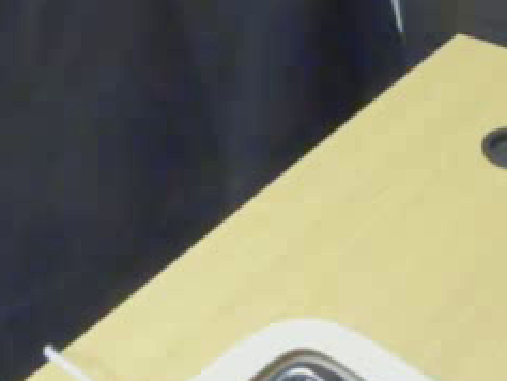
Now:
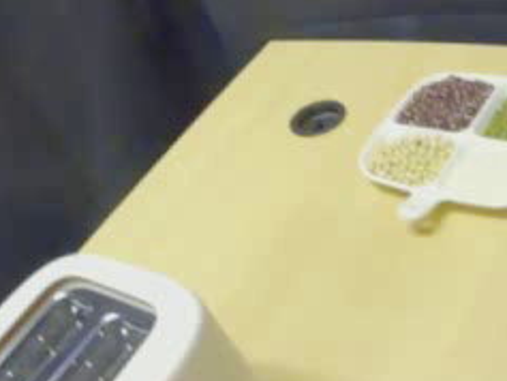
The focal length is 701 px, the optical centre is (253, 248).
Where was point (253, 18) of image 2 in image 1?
[442, 3]
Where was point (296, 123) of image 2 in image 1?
[487, 145]
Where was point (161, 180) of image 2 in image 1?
[321, 171]
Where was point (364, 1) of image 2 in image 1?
out of view
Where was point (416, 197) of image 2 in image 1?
out of view
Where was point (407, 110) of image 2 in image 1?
out of view
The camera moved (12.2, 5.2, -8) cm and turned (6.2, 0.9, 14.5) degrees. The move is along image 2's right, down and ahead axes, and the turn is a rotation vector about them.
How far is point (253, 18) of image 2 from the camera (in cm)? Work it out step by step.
Same point in image 1: (442, 3)
Lens distortion: too large to triangulate
Estimated depth: about 82.7 cm
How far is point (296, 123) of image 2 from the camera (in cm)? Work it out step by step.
Same point in image 1: (487, 145)
Lens distortion: too large to triangulate
Estimated depth: about 64.7 cm
